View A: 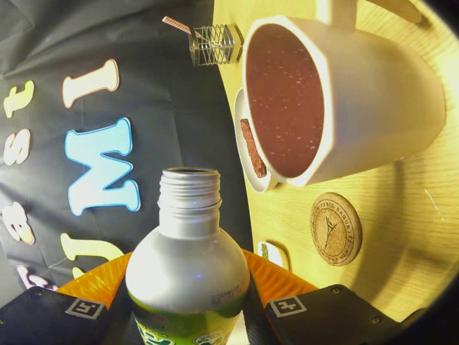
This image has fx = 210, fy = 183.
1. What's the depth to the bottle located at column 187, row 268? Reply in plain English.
The distance from the camera to the bottle located at column 187, row 268 is 3.2 inches.
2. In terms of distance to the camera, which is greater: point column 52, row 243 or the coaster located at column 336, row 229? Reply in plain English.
Of the pair point column 52, row 243 and the coaster located at column 336, row 229, the one farther out is point column 52, row 243.
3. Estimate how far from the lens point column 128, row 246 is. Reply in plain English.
The distance from the camera to point column 128, row 246 is 24.4 inches.
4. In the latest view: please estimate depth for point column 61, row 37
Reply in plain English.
Point column 61, row 37 sits 20.7 inches from the camera.
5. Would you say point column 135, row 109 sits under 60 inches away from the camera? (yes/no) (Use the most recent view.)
Yes.
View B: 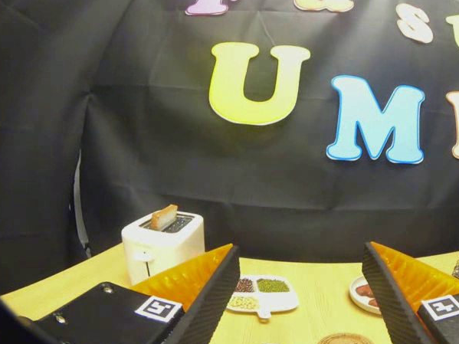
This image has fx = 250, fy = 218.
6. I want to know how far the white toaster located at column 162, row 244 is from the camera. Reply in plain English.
The white toaster located at column 162, row 244 lies at roughly 16.2 inches from the camera.
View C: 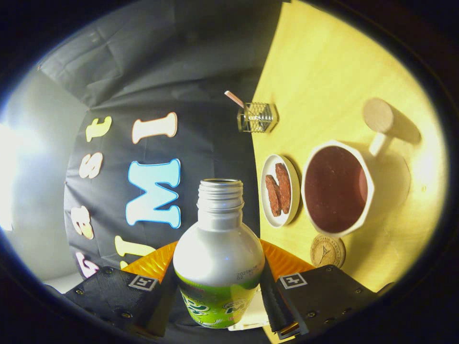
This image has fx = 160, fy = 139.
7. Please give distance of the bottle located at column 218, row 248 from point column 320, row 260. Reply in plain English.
The actual distance between the bottle located at column 218, row 248 and point column 320, row 260 is close to 8.2 inches.
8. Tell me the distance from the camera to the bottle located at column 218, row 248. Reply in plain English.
Measured from the camera, the bottle located at column 218, row 248 is 3.2 inches away.
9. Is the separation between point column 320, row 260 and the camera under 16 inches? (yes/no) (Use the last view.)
Yes.
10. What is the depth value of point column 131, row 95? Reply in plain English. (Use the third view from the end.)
Relative to the camera, point column 131, row 95 sits at a depth of 24.7 inches.
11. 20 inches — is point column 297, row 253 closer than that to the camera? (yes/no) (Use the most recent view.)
Yes.
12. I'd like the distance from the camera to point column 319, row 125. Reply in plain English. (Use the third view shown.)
The distance from the camera to point column 319, row 125 comes out to 8.7 inches.
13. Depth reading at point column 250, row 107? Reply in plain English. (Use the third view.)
The camera is separated from point column 250, row 107 by 16.2 inches.
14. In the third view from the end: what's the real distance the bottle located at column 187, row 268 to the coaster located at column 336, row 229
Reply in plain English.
The 3D distance between the bottle located at column 187, row 268 and the coaster located at column 336, row 229 comes to 6.7 inches.
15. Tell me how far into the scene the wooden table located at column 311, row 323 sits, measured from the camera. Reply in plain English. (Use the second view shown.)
Measured from the camera, the wooden table located at column 311, row 323 is 13.2 inches away.
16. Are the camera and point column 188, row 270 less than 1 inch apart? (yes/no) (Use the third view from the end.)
No.
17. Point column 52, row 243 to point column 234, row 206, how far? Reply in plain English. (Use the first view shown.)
The Euclidean distance from point column 52, row 243 to point column 234, row 206 measures 29.7 inches.
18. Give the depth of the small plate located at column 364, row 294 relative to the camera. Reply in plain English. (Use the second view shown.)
The small plate located at column 364, row 294 appears at a camera distance of 15.8 inches.
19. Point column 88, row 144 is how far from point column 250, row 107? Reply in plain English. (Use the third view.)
The actual distance between point column 250, row 107 and point column 88, row 144 is close to 41.7 inches.
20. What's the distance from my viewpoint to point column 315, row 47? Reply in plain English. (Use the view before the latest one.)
The distance between the lens and point column 315, row 47 is 27.1 inches.
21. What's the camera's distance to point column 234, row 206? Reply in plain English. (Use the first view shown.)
The distance from the camera to point column 234, row 206 is 25.5 inches.
